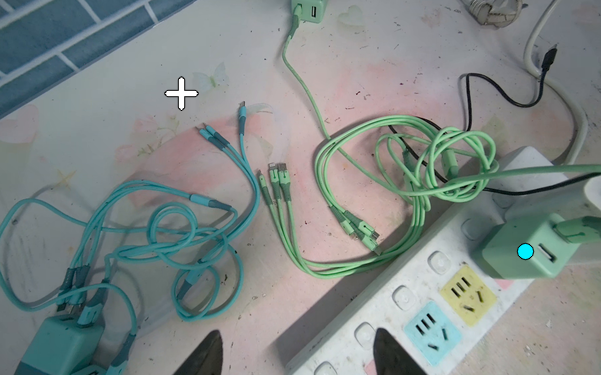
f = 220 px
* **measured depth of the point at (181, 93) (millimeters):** 279
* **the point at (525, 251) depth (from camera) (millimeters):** 146
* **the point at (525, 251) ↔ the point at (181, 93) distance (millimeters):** 352
